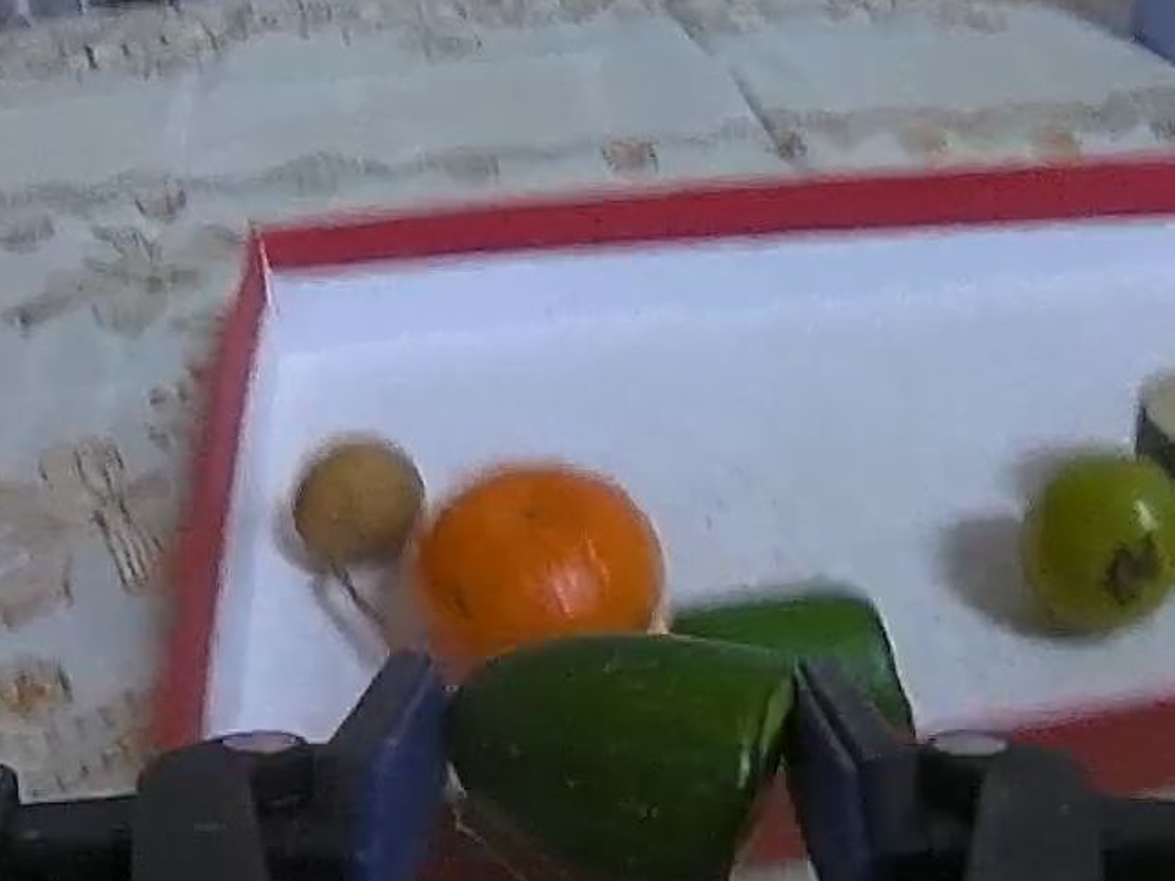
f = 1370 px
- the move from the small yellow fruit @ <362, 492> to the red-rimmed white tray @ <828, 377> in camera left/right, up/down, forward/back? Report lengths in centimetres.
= 10.1 right, 2.1 up and 6.9 forward
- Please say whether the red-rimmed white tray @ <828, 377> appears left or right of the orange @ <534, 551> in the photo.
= right
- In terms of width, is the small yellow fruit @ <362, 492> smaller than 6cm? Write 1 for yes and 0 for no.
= 1
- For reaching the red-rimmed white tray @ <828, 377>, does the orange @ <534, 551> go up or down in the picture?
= up
